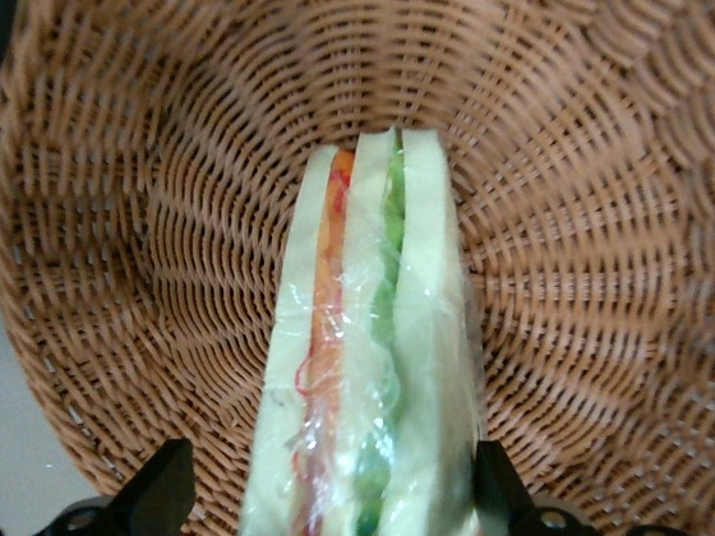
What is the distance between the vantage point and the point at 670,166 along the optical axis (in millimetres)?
158

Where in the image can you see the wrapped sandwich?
[372, 398]

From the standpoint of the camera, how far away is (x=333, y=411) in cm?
12.6

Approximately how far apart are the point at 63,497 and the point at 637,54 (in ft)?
1.22

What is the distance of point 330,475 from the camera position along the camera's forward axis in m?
0.12

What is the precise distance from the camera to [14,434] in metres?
0.30

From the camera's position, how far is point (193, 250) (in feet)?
0.71

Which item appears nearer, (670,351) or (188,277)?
(670,351)

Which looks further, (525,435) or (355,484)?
(525,435)

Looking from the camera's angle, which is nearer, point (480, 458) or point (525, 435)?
point (480, 458)

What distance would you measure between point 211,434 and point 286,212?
0.380ft

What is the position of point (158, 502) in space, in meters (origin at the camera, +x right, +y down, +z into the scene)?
(-0.050, 0.060, 0.124)

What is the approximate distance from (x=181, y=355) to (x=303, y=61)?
0.14 m

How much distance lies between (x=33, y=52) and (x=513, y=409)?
0.695 ft

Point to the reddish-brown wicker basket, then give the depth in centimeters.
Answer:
[576,232], 16.9 centimeters

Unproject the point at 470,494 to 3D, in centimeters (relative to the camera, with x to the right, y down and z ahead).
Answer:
(3.3, 6.6, 14.0)

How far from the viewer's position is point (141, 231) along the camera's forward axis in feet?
0.74

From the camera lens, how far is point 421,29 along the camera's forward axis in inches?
6.68

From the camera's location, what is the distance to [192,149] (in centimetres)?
20.6
